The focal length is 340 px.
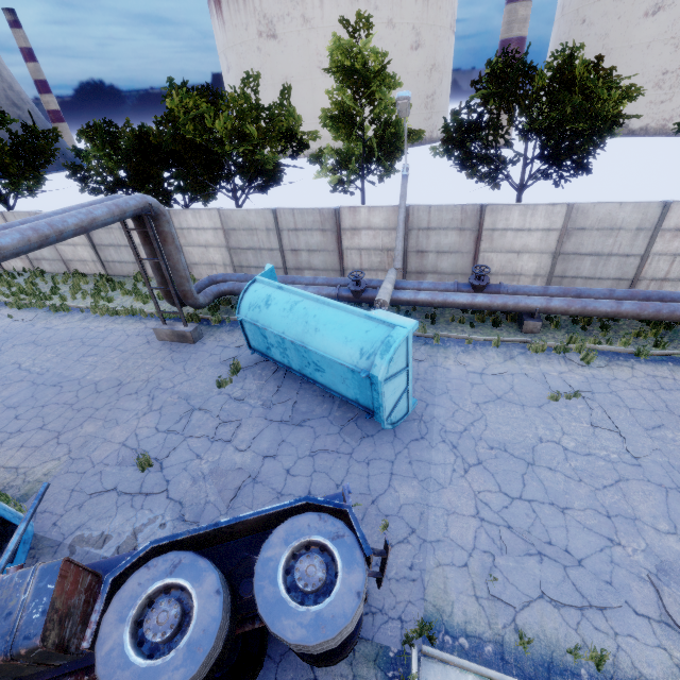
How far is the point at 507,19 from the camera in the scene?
51.7 metres

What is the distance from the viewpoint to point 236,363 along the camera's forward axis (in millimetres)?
11391

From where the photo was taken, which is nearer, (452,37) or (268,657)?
(268,657)

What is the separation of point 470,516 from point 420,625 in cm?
232

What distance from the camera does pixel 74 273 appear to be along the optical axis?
67.4 ft

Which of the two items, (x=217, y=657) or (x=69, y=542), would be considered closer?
(x=217, y=657)

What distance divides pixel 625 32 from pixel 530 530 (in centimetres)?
8596

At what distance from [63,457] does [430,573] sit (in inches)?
371

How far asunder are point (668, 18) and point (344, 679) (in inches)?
3440

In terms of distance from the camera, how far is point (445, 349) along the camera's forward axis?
38.4 feet

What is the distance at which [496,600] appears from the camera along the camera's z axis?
18.7 ft

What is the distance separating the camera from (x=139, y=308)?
1540 centimetres

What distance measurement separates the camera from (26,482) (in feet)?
27.4

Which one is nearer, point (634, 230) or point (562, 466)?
point (562, 466)

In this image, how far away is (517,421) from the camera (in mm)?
8844

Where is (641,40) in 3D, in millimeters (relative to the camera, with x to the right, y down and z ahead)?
(48865, -48520, 55156)

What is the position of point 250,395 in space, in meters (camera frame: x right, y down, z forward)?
(-2.75, 1.71, 10.41)

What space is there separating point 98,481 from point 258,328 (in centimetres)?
544

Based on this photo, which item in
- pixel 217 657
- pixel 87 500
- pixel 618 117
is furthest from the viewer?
pixel 618 117

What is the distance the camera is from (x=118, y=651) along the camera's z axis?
3357 mm

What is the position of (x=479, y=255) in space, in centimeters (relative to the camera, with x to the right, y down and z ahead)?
(575, -348, 1400)

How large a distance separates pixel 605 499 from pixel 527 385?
3.55 m

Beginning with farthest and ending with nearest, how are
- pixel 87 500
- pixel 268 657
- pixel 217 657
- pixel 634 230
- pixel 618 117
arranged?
1. pixel 618 117
2. pixel 634 230
3. pixel 87 500
4. pixel 268 657
5. pixel 217 657
